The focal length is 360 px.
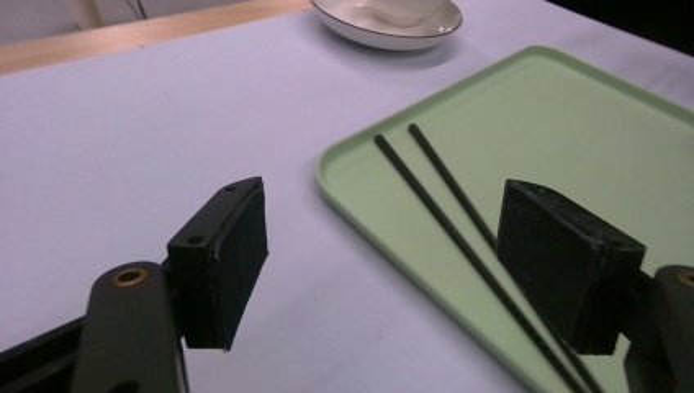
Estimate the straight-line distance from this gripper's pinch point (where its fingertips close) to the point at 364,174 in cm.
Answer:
14.7

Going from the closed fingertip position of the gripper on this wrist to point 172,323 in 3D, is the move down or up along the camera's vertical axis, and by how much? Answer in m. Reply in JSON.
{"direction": "down", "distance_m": 0.018}

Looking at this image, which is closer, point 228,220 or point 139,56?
point 228,220

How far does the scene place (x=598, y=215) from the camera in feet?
0.864

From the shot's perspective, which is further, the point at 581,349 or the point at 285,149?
the point at 285,149

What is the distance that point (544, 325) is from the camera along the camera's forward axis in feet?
0.644

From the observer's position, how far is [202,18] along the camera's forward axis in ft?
1.387

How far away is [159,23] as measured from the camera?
16.09 inches

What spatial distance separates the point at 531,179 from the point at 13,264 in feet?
1.107

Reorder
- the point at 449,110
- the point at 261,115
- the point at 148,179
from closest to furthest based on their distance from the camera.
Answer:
the point at 148,179 → the point at 261,115 → the point at 449,110

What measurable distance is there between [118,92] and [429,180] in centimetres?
26.3

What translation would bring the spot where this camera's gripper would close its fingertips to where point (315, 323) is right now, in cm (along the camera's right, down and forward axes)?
(-2.7, 6.4, 7.4)

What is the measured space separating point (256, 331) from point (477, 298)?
0.123 m

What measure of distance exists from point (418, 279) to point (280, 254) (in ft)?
0.267

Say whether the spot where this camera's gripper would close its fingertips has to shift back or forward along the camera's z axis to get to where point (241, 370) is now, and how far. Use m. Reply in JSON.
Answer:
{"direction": "forward", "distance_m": 0.054}

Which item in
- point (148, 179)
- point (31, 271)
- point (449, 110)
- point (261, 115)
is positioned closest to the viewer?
point (31, 271)

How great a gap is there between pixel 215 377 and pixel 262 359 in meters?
0.022

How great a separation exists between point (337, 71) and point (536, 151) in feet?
0.655

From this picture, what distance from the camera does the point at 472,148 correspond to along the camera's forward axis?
0.296 m

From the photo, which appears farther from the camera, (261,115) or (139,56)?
(139,56)

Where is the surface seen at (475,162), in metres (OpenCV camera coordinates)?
(0.103, -0.027, 0.284)

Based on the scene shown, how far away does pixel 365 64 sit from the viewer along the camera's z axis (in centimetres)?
37.3

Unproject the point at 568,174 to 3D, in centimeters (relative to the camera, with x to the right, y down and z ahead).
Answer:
(18.3, -1.8, 29.1)

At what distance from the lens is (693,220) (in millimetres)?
274

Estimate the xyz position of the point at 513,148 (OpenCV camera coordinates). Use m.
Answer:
(0.142, -0.042, 0.304)

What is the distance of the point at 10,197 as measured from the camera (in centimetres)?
21.1

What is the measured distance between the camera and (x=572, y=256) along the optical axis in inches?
2.93
